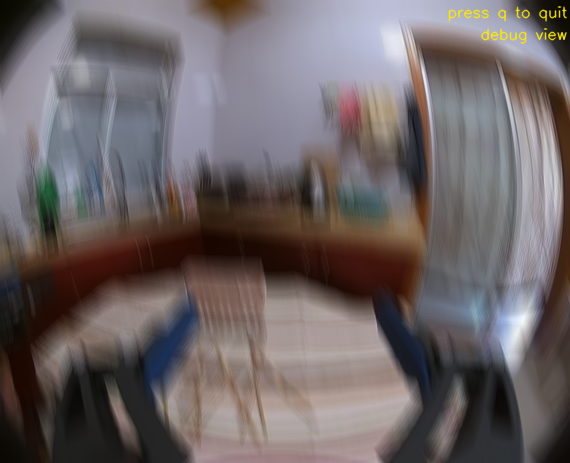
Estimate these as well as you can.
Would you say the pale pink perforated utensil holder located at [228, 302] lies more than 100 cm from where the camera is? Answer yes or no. No.
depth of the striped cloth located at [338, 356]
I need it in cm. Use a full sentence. The distance from the camera to the striped cloth located at [338, 356] is 42.2 cm.
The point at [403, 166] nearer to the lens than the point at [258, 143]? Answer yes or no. Yes.
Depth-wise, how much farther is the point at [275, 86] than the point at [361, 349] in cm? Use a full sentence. The depth of the point at [275, 86] exceeds that of the point at [361, 349] by 93.8 cm.
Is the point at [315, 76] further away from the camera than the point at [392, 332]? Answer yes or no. Yes.
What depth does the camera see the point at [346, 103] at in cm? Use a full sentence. Along the camera's viewing axis, the point at [346, 103] is 106.2 cm out.
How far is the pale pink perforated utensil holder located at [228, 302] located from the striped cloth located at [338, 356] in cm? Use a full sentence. In the real scene, the pale pink perforated utensil holder located at [228, 302] and the striped cloth located at [338, 356] are separated by 27.5 cm, point to point.
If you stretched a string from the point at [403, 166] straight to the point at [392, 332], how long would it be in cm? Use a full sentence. The distance of the point at [403, 166] from the point at [392, 332] is about 117.0 cm.
